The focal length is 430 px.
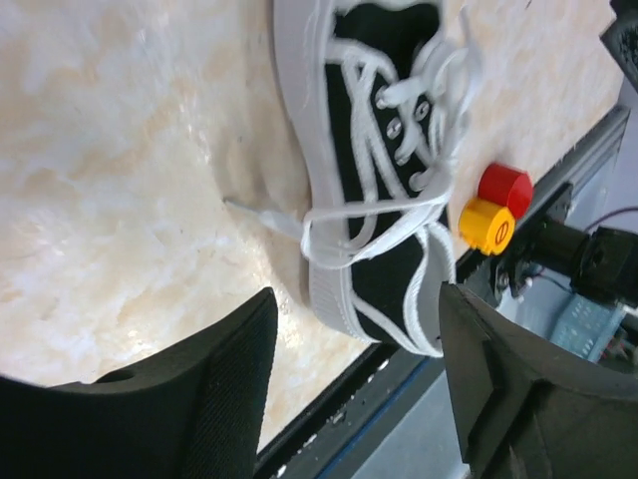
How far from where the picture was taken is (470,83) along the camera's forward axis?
0.23 metres

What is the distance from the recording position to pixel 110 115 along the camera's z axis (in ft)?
0.56

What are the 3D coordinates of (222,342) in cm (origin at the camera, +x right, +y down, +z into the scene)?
(-2.0, 2.2, 9.3)

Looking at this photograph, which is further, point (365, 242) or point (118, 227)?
point (365, 242)

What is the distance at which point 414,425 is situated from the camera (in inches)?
20.20

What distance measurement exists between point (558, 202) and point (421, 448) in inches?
15.05

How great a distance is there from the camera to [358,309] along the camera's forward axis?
0.825 ft

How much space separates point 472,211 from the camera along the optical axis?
39.0 centimetres

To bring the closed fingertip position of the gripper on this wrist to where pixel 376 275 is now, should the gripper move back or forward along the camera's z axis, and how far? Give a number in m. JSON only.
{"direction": "forward", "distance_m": 0.086}

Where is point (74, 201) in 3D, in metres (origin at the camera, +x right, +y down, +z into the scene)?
(-0.093, -0.015, 0.175)

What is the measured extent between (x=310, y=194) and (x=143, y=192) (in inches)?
3.77

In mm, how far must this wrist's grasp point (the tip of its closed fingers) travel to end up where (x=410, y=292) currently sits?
89

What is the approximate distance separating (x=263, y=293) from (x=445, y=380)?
459 mm

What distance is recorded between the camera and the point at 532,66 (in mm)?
376

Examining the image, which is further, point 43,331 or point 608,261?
point 608,261

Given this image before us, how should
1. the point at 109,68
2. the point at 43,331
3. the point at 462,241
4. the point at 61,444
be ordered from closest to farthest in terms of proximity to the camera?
the point at 61,444 < the point at 109,68 < the point at 43,331 < the point at 462,241

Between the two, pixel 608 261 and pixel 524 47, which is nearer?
pixel 524 47

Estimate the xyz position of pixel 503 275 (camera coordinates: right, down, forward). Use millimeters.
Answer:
(228, 45, 510)

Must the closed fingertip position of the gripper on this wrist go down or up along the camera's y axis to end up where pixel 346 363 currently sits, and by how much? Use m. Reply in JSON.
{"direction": "down", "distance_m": 0.085}

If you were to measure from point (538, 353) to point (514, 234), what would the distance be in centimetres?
45.3

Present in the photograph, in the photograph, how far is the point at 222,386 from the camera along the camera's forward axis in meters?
0.09

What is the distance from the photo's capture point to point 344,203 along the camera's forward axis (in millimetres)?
211

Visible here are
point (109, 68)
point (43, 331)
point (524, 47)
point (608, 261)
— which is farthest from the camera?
point (608, 261)

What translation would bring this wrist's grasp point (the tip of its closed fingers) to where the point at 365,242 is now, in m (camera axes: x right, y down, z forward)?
(0.008, -0.018, 0.066)

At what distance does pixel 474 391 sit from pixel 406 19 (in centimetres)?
16.7

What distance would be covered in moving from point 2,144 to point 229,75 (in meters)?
0.09

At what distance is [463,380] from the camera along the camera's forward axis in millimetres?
113
